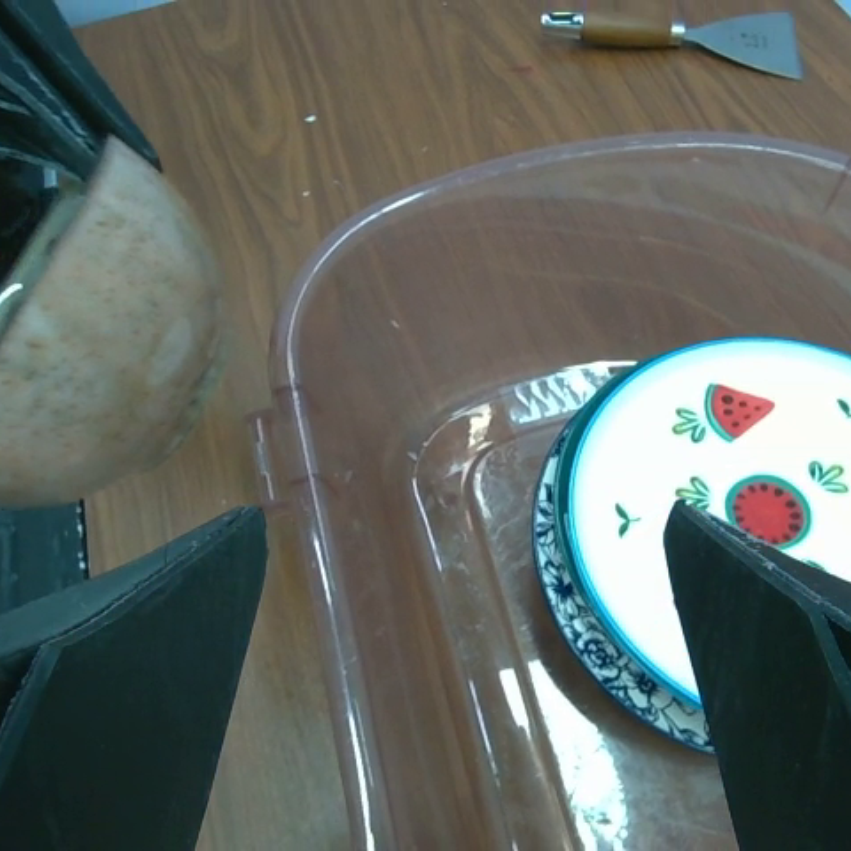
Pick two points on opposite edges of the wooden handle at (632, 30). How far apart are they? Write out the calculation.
Actual size ≈ 7.7 cm
Endpoints: (582, 30), (672, 30)
Size in pixels = 672 - 582 = 90 px
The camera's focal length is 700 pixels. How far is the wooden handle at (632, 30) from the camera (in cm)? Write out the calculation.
Distance from the camera = focal length * actual size / size in pixels = 700 * 7.7 / 90 = 59.9 cm
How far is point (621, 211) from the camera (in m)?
0.364
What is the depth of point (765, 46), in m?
0.597
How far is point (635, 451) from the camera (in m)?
0.363
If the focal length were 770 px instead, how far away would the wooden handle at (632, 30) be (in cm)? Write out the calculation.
Distance from the camera = focal length * actual size / size in pixels = 770 * 7.7 / 90 = 65.9 cm
